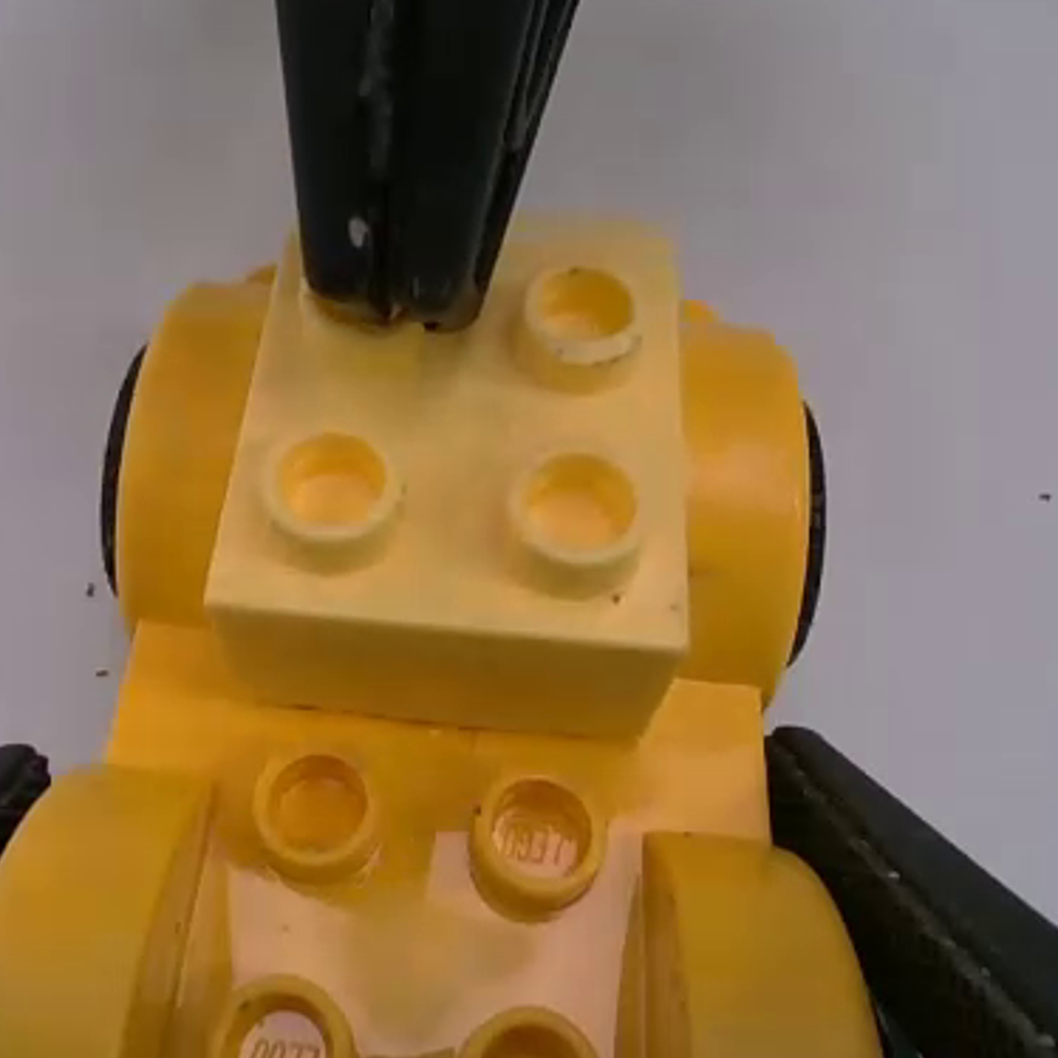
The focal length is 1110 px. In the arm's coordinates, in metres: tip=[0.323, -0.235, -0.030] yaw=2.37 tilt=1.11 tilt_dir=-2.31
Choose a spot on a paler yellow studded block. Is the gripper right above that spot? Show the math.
Paler yellow studded block: pixel (454, 575)
Going straight down, the gripper lands at: (397, 801)
Offset right in the picture ≈ 0.006 m
Offset up in the picture ≈ 0.004 m
Picture right, in the arm's axes = (cos(yaw), sin(yaw)) = (cos(2.37), sin(2.37)) = (-0.717, 0.697)
Picture up, in the arm's axes = (-sin(yaw), cos(yaw)) = (-0.697, -0.717)
Move = offset right × picture right + offset up × picture up = 0.006 × (-0.717, 0.697) + 0.004 × (-0.697, -0.717) = (-0.007, 0.001) m
Target = tip + move = (0.323, -0.235) + (-0.007, 0.001) = (0.316, -0.234) m
Distance to move = √((-0.007)² + 0.001²) = 0.007 m
Lined up (within 0.02 m)? 0.007 < 0.02, so yes
